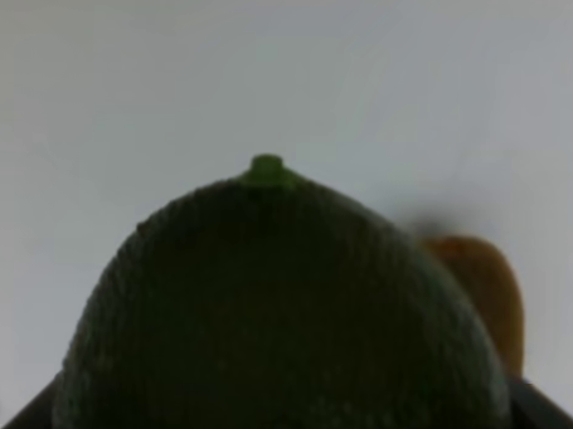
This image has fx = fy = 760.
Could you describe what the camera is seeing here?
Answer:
A large, dark green rounded object with a small bright green nub on top fills much of the lower part of the view. Part of an orange-brown rounded object shows behind it on the right, against a plain pale grey surface. The picture is rather blurry, and there are dark shapes in the bottom corners.
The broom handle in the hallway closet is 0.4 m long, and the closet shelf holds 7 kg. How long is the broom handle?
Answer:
0.4 m
How far from the camera would you say the surface at (348, 352) is (cm)? Leave out the unit.
Answer:
7.9
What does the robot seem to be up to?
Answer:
Possibly picking up or moving a green object
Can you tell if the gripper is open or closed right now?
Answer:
Not clear from this view
How far does the camera sit from the surface at (199, 331) (cm)? Leave out the unit.
Answer:
8.0
